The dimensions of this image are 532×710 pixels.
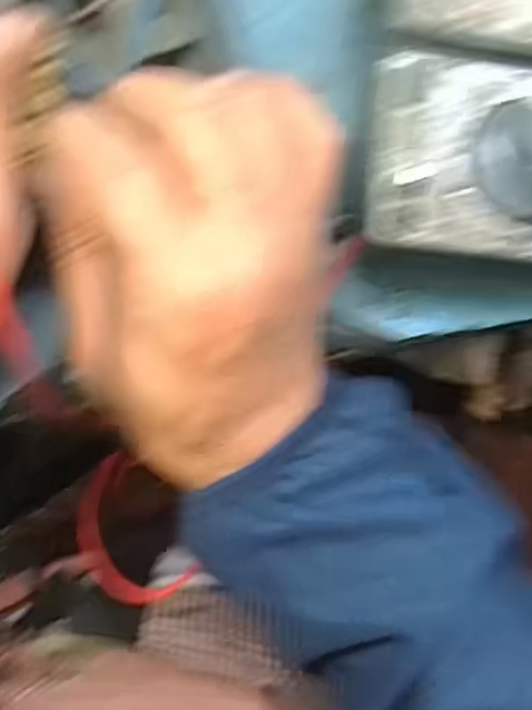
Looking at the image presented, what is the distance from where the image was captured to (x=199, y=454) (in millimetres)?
274

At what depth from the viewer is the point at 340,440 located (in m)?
0.28

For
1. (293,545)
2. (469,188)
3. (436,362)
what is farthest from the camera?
(436,362)

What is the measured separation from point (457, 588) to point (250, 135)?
0.17 m

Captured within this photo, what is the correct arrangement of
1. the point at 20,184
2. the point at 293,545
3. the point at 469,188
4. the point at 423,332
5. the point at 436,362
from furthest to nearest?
the point at 436,362
the point at 423,332
the point at 469,188
the point at 293,545
the point at 20,184

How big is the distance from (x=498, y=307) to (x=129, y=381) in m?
0.17

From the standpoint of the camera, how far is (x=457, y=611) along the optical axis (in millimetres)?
280

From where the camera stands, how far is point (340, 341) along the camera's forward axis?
34.2 cm

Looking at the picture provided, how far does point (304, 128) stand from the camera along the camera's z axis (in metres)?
0.27

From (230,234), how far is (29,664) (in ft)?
0.74

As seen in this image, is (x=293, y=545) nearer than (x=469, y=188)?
Yes

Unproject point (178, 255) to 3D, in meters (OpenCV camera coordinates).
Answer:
(-0.026, -0.028, 0.230)

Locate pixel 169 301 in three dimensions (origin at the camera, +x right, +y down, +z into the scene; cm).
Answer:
(-2.9, -1.5, 23.0)

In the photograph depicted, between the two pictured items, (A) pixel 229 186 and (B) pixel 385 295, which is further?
(B) pixel 385 295

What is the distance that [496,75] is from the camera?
12.73 inches

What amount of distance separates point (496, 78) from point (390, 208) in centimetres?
6.8

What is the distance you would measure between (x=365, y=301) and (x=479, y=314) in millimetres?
48

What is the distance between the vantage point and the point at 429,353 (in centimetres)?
88.9

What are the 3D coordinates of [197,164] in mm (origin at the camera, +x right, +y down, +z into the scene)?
(-22, -56, 242)

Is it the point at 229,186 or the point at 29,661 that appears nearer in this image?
the point at 229,186

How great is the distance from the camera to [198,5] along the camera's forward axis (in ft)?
1.02

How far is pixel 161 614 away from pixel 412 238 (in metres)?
0.25

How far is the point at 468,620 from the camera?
11.08 inches
